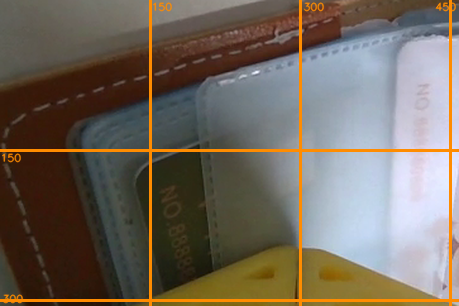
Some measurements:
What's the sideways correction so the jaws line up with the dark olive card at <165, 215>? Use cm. My estimate is 2.0 cm left.
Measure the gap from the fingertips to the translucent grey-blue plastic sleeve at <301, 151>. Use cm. 2.6 cm, roughly.
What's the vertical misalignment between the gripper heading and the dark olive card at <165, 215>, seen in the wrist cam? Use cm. Nudge it 2.3 cm up.
